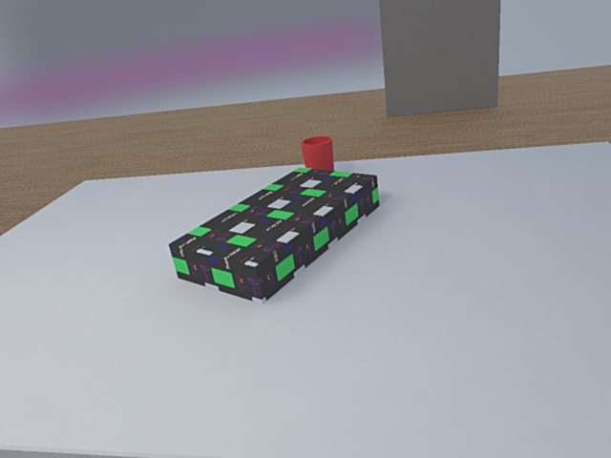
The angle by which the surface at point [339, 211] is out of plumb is 1 deg.
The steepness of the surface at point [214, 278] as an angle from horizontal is 90 deg.
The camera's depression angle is 25 deg.
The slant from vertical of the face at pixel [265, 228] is 90 deg.
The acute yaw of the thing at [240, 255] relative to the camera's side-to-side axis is 55 deg.
